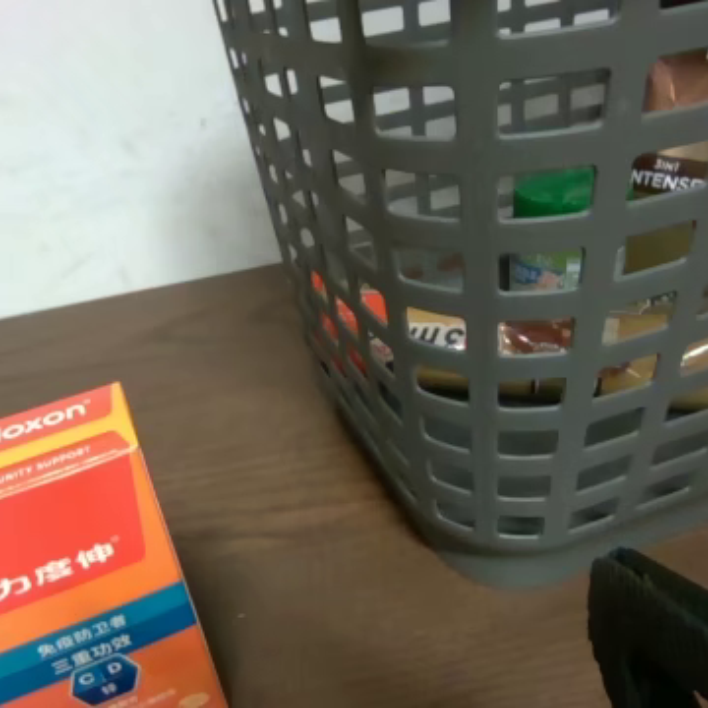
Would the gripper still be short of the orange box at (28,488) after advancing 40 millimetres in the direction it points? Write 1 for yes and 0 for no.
1
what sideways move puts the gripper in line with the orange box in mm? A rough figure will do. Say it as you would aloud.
left: sixty-seven millimetres
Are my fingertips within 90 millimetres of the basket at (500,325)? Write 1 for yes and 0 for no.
0
